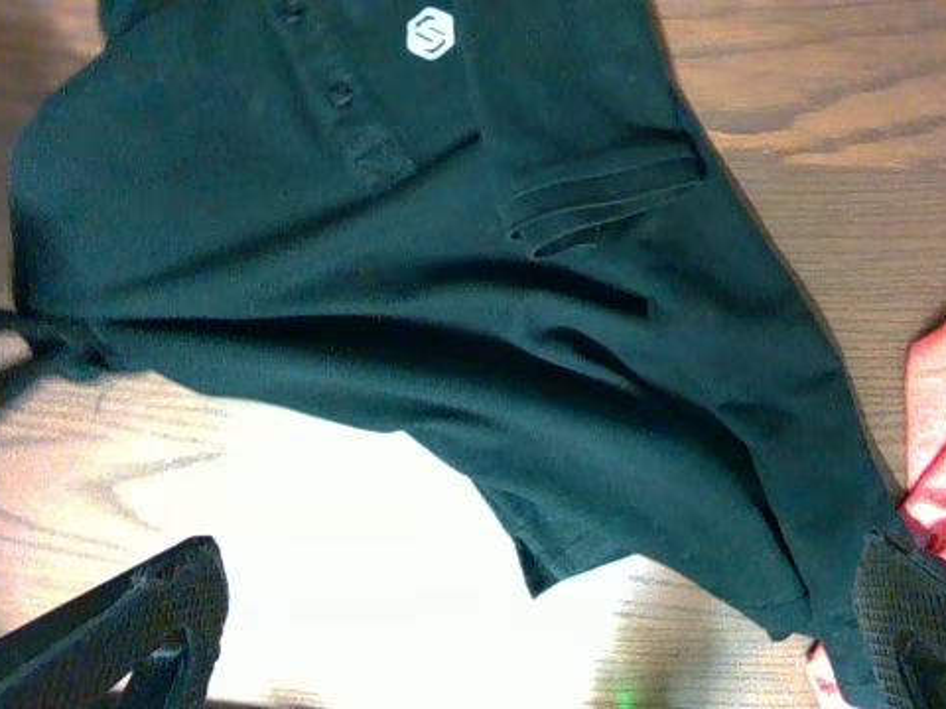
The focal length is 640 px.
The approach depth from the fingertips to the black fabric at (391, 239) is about 11 inches.
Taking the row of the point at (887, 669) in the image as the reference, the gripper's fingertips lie above it.
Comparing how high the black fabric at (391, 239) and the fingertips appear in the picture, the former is higher.
